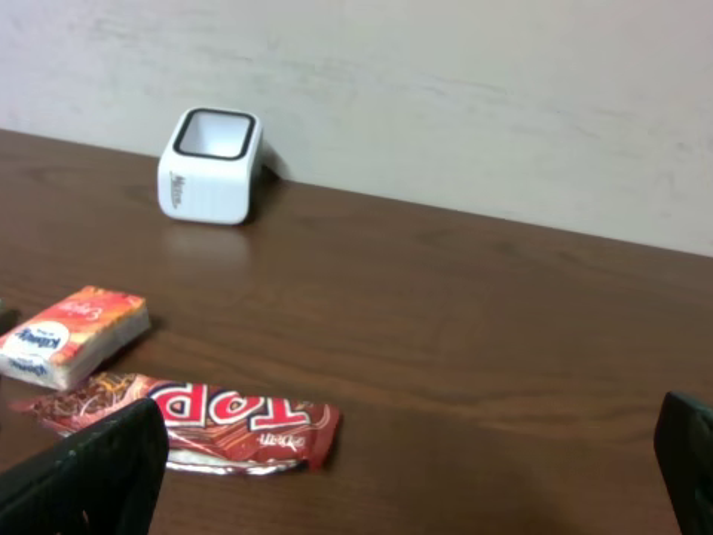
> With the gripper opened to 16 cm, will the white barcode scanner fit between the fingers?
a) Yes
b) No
a
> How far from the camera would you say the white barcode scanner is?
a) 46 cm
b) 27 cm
a
